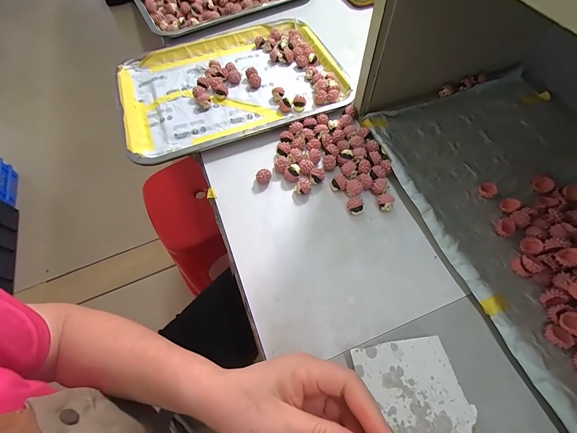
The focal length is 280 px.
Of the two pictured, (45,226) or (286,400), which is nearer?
(286,400)

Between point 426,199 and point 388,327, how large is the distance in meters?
0.155

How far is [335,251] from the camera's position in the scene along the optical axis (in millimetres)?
323

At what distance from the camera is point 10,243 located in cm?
146.2

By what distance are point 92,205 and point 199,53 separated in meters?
1.418

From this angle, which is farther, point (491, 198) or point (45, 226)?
point (45, 226)

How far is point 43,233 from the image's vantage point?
1.649 m

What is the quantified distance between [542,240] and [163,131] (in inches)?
19.86

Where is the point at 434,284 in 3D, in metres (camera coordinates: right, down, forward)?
(0.158, 0.074, 0.302)

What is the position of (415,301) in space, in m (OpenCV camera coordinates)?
(0.134, 0.090, 0.294)

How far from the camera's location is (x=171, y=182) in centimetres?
78.5

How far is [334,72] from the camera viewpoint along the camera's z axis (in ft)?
1.536

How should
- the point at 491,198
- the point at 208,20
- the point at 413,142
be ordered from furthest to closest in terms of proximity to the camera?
1. the point at 208,20
2. the point at 413,142
3. the point at 491,198

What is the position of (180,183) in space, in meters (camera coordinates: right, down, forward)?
(-0.301, -0.092, 0.776)

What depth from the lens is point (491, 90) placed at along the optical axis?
42.7 centimetres

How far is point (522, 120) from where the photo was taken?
400 mm

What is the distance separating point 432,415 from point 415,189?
227 mm

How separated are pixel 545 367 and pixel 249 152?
39.7 cm

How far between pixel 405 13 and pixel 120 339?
46.9cm

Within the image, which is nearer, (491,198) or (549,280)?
(549,280)

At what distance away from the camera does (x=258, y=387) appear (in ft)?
0.678

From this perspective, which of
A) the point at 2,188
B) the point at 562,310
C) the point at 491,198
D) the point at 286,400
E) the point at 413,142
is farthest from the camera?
the point at 2,188

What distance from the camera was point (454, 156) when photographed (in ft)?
1.219
